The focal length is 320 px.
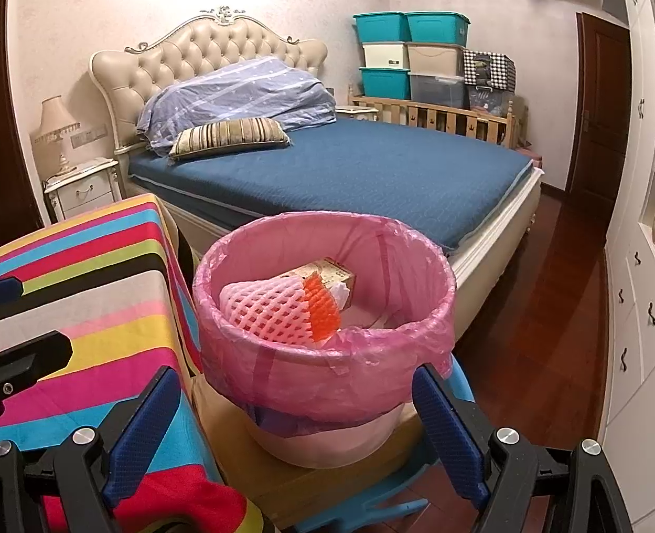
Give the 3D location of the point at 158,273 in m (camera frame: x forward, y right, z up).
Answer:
(0.326, -0.188, -0.007)

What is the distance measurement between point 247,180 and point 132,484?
1022 mm

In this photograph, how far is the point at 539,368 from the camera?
3.473 ft

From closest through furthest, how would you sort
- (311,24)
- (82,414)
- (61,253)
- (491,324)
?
1. (82,414)
2. (61,253)
3. (491,324)
4. (311,24)

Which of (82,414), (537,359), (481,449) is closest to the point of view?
(481,449)

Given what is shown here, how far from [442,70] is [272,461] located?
324.5 cm

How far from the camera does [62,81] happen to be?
1.257 metres

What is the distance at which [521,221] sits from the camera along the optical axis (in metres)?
1.228

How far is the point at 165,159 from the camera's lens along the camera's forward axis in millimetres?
1441

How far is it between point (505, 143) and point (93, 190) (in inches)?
123.70

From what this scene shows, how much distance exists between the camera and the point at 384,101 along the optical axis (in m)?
3.064

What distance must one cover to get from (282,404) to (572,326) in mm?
1645

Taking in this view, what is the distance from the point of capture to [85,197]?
1415 millimetres

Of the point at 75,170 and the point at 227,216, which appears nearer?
the point at 227,216

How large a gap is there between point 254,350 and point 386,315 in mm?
227

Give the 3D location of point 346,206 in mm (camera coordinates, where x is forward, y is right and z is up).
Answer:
(793, 48, 150)

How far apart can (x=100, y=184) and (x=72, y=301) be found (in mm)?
1647

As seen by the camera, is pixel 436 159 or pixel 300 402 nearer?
pixel 300 402

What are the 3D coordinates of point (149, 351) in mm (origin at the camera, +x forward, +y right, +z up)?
(230, -146, -69)

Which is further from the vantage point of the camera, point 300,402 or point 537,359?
point 537,359

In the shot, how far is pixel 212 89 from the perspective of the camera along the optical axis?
5.265 ft

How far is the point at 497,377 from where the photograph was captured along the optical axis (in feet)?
3.431

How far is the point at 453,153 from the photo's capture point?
1.367m
